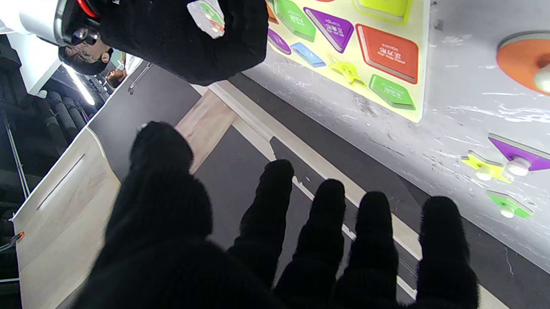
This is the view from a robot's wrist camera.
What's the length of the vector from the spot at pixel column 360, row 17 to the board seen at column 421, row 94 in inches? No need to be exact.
About 3 inches
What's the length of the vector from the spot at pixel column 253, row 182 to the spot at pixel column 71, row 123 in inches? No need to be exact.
About 124 inches
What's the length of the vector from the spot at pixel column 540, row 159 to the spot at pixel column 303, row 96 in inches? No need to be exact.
About 12 inches
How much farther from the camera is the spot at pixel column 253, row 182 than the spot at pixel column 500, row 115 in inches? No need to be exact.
About 21 inches
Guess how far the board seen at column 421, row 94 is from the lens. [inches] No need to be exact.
About 8 inches
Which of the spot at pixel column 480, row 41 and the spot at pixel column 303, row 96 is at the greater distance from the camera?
The spot at pixel column 303, row 96
